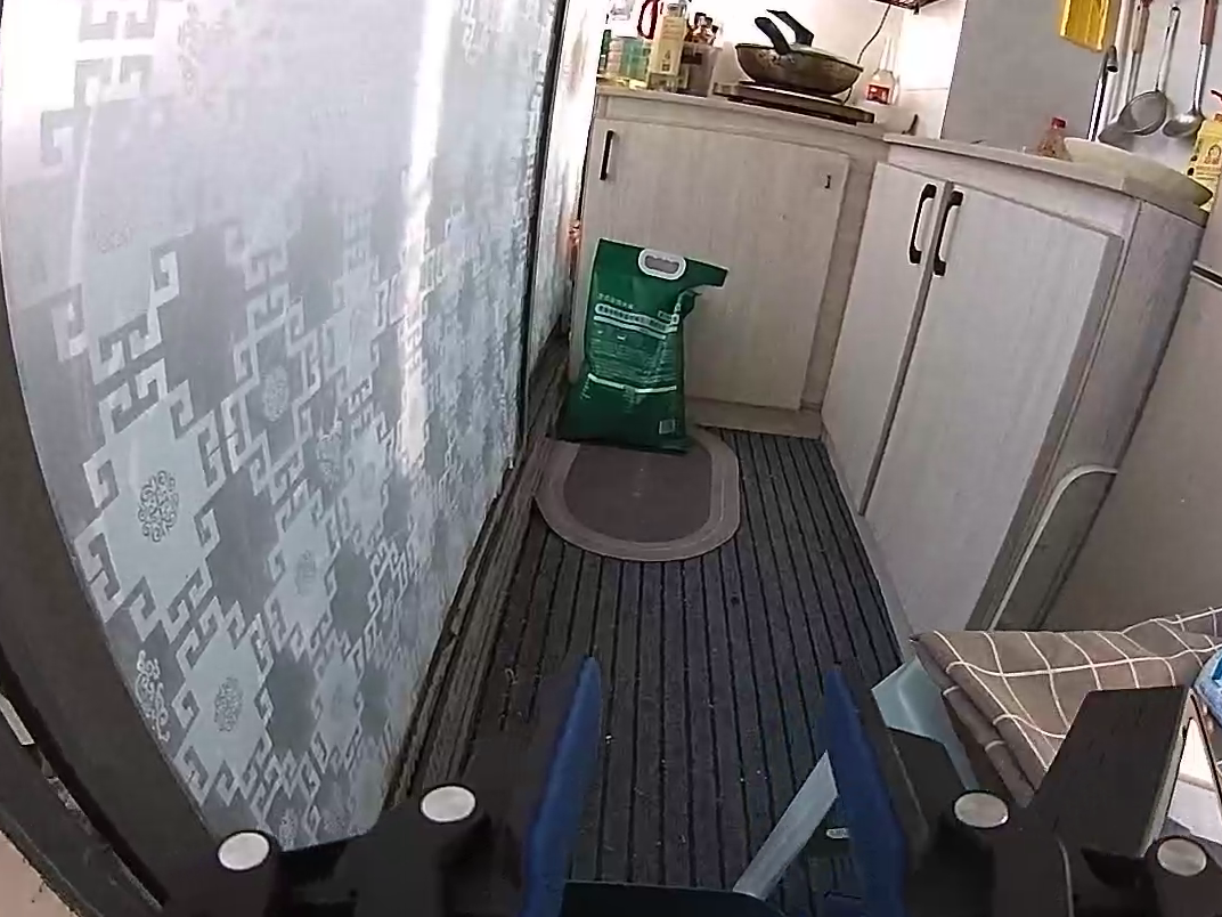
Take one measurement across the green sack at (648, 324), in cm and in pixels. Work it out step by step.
True span ≈ 41.1 cm
Edge pixels: (624, 444), (663, 251)
Span in pixels = sqrt((663 - 624)^2 + (444 - 251)^2) = 197 px
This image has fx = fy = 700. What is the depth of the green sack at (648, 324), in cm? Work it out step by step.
Depth = focal length * true span / span in pixels = 700 * 41.1 / 197 = 146.0 cm
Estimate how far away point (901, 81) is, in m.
1.534
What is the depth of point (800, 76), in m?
1.377
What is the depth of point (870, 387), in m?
1.260
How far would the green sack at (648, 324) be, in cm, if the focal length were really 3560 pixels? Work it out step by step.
Depth = focal length * true span / span in pixels = 3560 * 41.1 / 197 = 742.7 cm
